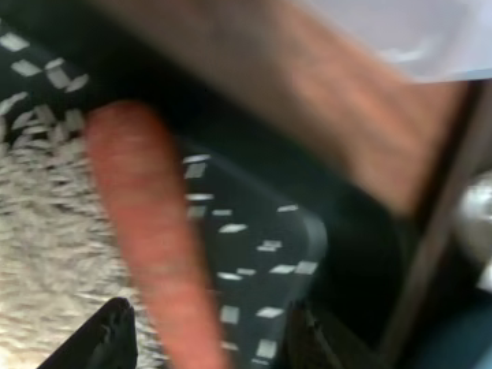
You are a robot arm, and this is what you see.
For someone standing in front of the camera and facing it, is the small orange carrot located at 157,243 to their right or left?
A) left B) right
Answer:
B)
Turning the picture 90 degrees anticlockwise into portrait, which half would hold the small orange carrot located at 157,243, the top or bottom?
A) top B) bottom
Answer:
B)
